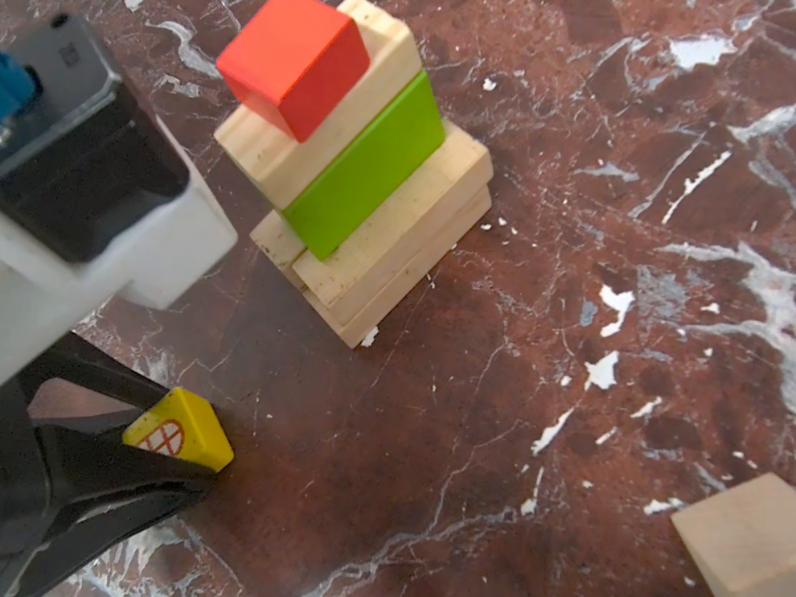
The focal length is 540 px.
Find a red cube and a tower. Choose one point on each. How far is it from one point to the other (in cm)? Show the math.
Red cube: pixel (294, 62), depth ≈ 14.1 cm
Tower: pixel (357, 171), depth ≈ 17.3 cm
Offset in the image plane ≈ 2.3 cm
Depth offset = 17.3 − 14.1 = 3.2 cm
Distance = √(offset in the image plane² + depth offset²) = √(2.3² + 3.2²) = 3.9 cm
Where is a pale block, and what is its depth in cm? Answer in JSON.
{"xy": [773, 570], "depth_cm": 12.8}
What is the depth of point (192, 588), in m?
0.20
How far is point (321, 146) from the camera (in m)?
0.16
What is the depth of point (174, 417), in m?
0.20
